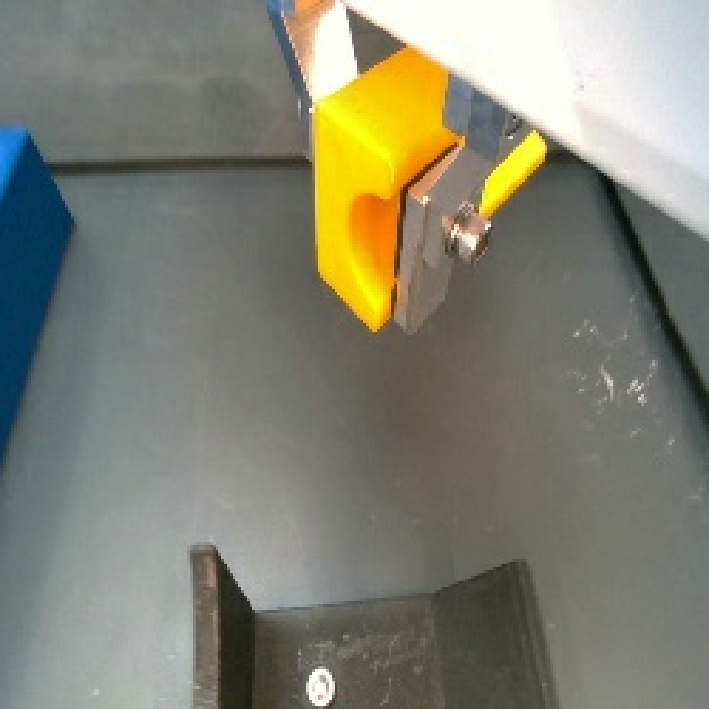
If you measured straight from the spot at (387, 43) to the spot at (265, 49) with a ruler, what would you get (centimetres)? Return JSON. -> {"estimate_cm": 8}
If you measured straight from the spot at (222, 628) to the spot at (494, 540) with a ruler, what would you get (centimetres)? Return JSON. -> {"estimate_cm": 12}
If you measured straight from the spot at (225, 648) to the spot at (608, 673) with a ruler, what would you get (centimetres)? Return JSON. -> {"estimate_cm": 15}
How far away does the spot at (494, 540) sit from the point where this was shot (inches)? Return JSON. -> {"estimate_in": 8}
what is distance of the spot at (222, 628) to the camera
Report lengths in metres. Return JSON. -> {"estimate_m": 0.12}
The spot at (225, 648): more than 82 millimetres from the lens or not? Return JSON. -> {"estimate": true}
